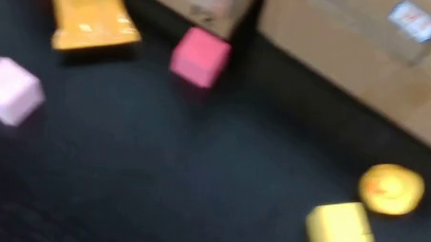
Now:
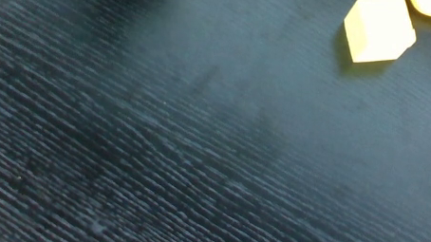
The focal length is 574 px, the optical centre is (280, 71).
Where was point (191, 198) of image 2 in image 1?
out of view
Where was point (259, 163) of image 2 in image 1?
out of view
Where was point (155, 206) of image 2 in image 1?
out of view
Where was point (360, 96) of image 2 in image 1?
out of view
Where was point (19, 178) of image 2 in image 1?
out of view
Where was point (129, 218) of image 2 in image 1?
out of view
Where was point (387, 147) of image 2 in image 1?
out of view
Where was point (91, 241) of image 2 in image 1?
out of view
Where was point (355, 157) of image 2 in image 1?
out of view
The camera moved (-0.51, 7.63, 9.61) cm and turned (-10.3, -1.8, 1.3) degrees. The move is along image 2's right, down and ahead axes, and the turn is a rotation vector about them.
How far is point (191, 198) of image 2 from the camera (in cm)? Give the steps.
Same point in image 1: out of view, so can't triangulate
Depth ≈ 37.1 cm
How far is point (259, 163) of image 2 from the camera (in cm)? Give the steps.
Same point in image 1: out of view, so can't triangulate
Depth ≈ 38.8 cm
